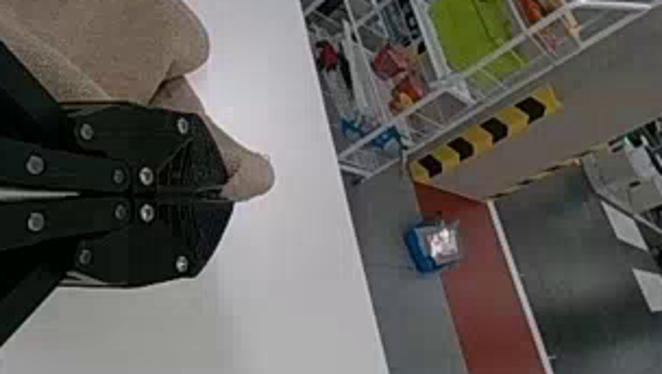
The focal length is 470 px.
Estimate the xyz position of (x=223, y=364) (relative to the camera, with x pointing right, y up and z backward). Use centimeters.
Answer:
(-7.9, -13.3, -36.3)

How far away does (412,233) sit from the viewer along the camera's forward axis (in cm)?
206.5

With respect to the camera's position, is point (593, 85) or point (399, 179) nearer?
point (593, 85)

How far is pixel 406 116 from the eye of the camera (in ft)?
5.27

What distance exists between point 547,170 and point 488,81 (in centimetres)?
132.0

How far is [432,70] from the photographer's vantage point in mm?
1986

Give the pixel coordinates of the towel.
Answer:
[105,20]

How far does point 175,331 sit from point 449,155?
2086 mm

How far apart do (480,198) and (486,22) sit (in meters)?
1.57

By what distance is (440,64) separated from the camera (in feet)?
6.64

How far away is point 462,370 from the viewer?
196.9cm

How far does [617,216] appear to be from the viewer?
609.0cm

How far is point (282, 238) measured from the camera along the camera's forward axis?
460 millimetres

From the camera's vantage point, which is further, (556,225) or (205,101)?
(556,225)

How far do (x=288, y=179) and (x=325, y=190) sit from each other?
5.1 centimetres

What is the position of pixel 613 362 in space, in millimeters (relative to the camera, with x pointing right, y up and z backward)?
(2211, -1380, -3440)

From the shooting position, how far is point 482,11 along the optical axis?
4.868 ft

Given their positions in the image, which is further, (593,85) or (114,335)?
(593,85)
